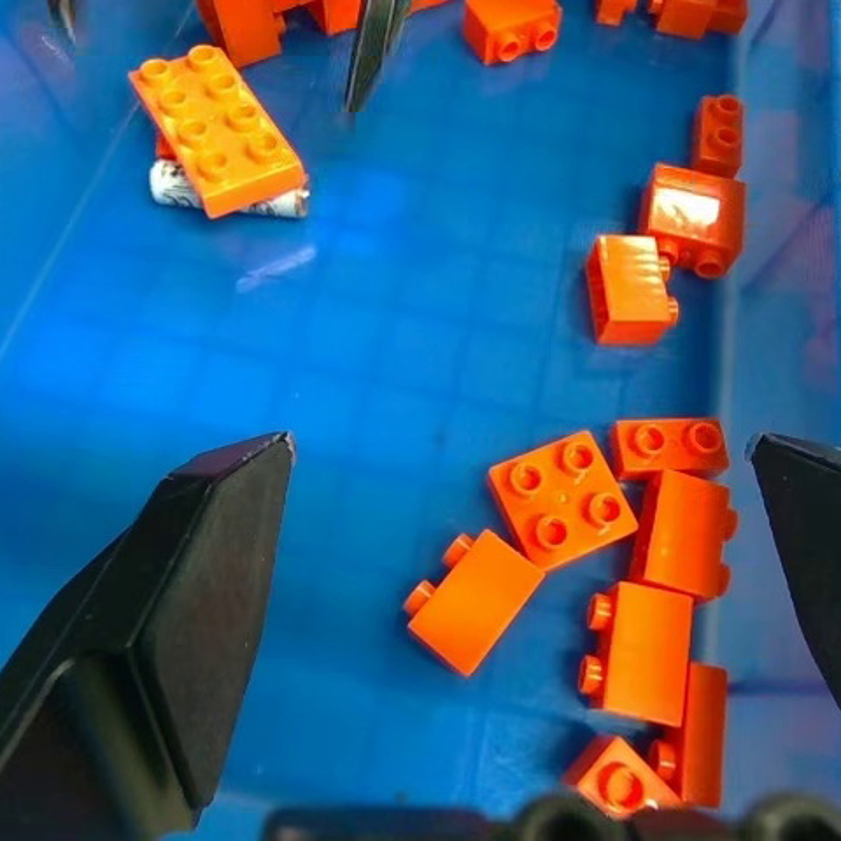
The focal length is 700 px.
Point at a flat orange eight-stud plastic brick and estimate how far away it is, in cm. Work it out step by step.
Position in the image: (218, 134)
Endpoints: (174, 155), (259, 103)
Apparent span = √((259 − 174)² + (155 − 103)²) = 100 px
Physical span ≈ 2.9 cm
Distance = focal length × physical span / apparent span = 700 × 2.9 / 100 = 20.3 cm
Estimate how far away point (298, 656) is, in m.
0.163
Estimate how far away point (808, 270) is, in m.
0.166
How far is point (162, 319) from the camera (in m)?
0.195
